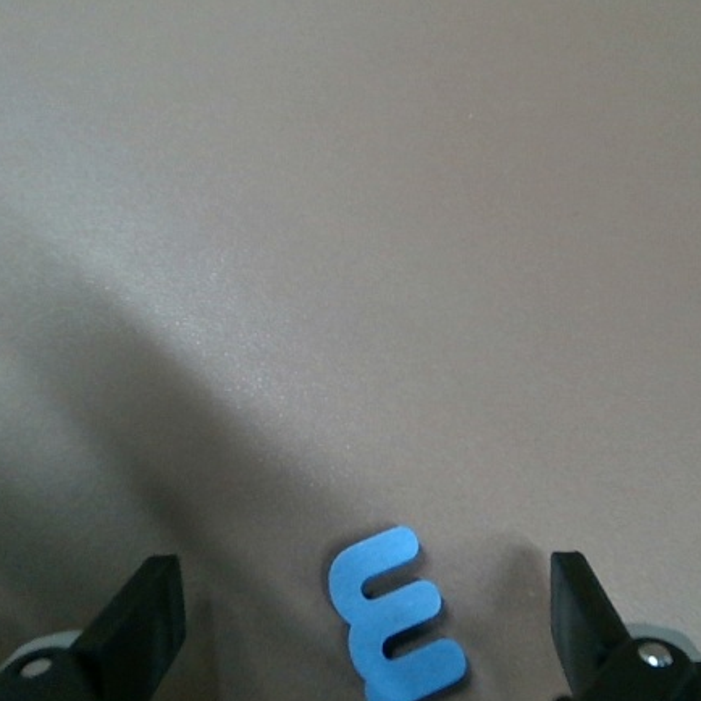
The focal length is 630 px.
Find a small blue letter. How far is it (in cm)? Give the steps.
Location: (399, 680)
Opposite edges: (349, 637), (440, 600)
Size in the image = √((440 - 349)² + (637 - 600)²) = 98 px
Actual size ≈ 2.3 cm
Distance from the camera = focal length · actual size / size in the image = 630 · 2.3 / 98 = 14.8 cm
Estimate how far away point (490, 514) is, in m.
0.162
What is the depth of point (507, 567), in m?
0.157
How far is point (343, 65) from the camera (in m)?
0.229
